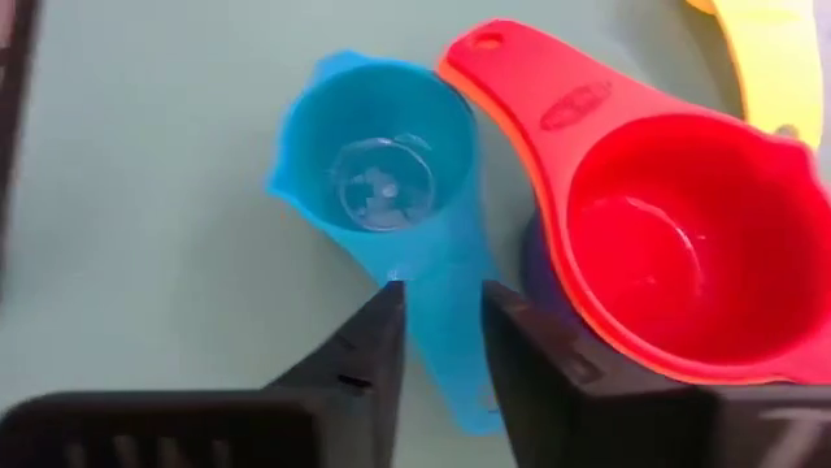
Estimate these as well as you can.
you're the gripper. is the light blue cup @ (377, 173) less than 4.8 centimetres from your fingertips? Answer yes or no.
No
